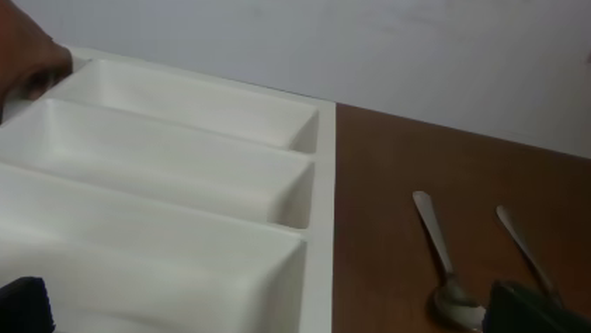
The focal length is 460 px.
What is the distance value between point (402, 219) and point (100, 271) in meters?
0.26

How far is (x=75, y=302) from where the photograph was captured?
0.910 ft

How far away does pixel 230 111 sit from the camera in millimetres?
494

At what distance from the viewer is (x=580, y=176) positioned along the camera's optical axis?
593mm

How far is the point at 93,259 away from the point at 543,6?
574mm

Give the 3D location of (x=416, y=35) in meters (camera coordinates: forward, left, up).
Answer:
(0.587, -0.155, 0.168)

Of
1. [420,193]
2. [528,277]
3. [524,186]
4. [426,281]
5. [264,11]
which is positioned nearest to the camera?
[426,281]

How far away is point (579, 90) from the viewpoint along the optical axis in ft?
2.01

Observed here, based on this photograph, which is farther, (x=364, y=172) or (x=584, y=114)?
(x=584, y=114)

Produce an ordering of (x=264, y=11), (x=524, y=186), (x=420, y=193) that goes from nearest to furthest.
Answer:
(x=420, y=193) < (x=524, y=186) < (x=264, y=11)

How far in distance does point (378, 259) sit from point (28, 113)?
310 millimetres

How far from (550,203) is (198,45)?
18.31 inches

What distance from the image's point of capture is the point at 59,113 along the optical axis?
38.8cm

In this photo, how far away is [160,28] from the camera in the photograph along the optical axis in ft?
1.95

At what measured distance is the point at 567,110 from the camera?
2.054ft

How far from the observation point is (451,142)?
23.51 inches

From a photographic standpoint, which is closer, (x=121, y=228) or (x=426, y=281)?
(x=121, y=228)

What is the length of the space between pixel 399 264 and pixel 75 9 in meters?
0.52

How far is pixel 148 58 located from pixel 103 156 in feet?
0.85

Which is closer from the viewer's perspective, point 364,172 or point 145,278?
point 145,278

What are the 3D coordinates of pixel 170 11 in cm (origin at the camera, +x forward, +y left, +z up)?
(58.3, 16.7, 20.5)

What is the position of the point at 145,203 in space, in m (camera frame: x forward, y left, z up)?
(0.297, 0.099, -0.024)

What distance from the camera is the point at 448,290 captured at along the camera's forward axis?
1.170 feet
